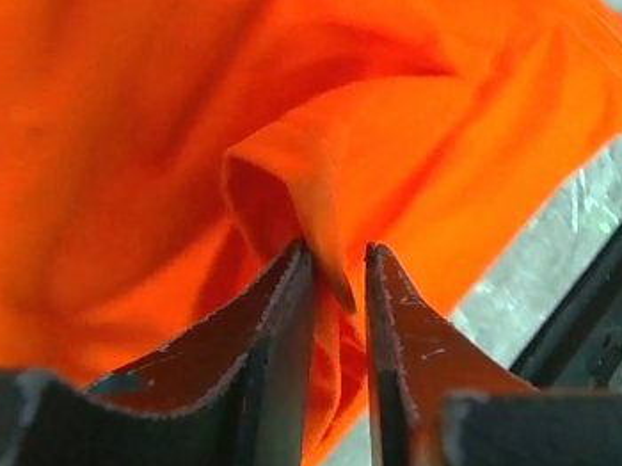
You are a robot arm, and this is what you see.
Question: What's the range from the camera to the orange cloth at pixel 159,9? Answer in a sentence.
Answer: The orange cloth at pixel 159,9 appears at a camera distance of 13.8 centimetres.

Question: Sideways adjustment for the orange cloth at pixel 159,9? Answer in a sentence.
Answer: Centering the tool tip on the orange cloth at pixel 159,9 calls for a sideways translation of 3.6 centimetres left.

